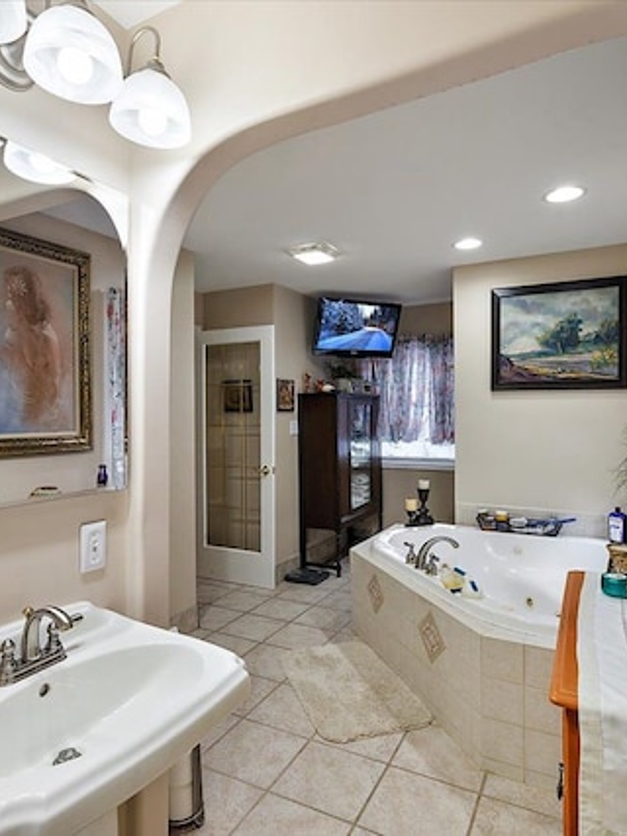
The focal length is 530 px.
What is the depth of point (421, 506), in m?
3.855
